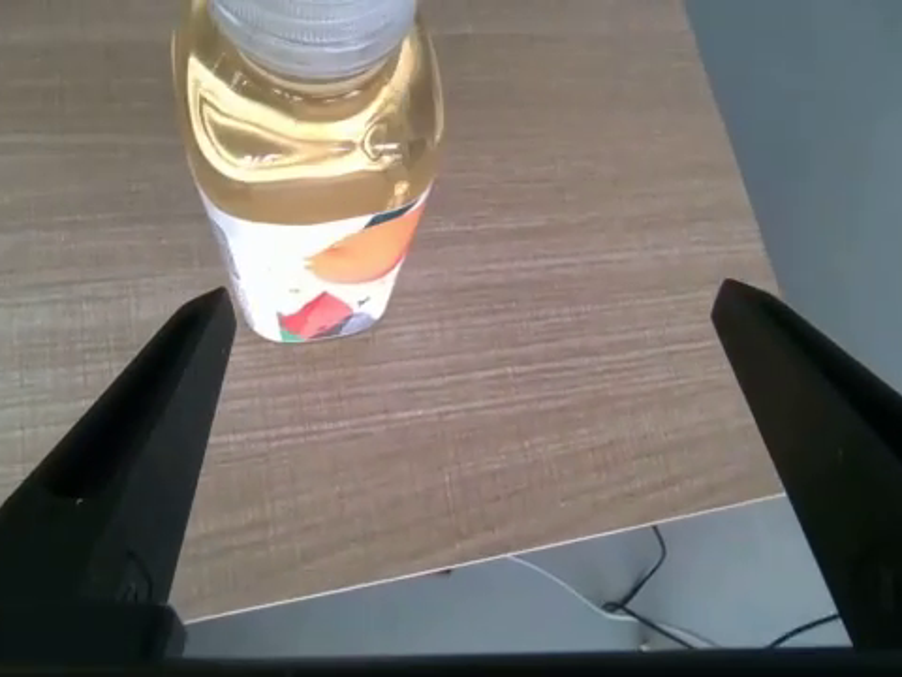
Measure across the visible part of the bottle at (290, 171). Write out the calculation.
Actual size ≈ 5.3 cm
Edges: (192, 171), (435, 171)
Size in the image = 435 - 192 = 243 px
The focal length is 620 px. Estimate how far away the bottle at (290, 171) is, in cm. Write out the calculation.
Distance from the camera = focal length × actual size / size in the image = 620 × 5.3 / 243 = 13.5 cm
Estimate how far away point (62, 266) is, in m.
0.251
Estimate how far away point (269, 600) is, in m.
0.234
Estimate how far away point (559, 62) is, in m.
0.329
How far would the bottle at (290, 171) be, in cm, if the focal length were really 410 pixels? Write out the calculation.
Distance from the camera = focal length × actual size / size in the image = 410 × 5.3 / 243 = 8.9 cm
